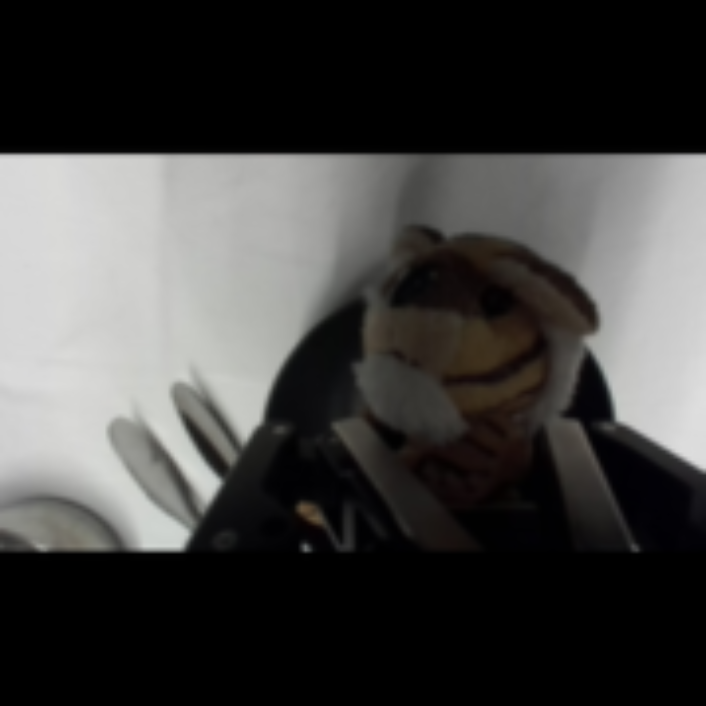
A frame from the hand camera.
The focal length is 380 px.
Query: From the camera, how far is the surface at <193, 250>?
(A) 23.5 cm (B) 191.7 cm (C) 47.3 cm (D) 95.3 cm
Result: A
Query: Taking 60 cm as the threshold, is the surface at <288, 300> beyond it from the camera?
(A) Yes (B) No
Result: B
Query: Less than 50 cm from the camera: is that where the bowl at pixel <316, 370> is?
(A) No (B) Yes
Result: B
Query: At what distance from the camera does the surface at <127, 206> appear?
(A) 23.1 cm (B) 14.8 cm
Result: A
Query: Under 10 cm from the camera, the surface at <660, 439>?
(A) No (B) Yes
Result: A
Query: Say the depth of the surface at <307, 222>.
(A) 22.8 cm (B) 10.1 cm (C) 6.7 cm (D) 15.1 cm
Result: A
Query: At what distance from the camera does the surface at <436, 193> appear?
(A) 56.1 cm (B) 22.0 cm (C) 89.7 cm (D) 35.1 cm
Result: B
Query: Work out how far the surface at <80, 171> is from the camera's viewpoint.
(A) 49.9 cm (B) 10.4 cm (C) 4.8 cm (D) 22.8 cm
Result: D
